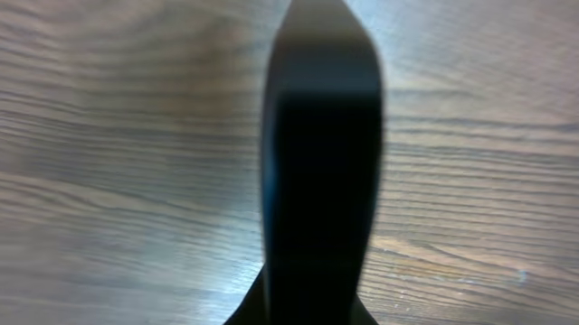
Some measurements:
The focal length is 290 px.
Pixel (x=97, y=110) — depth?
Answer:
Roughly 175 millimetres from the viewpoint.
In this picture, how far from the camera is pixel (x=30, y=37)?
Answer:
Around 160 millimetres.
What's the depth of pixel (x=148, y=175) in this frame?
Answer:
Roughly 192 millimetres.
What is the Euclidean distance between pixel (x=97, y=110) and pixel (x=30, y=37)?
Answer:
I get 48 millimetres.
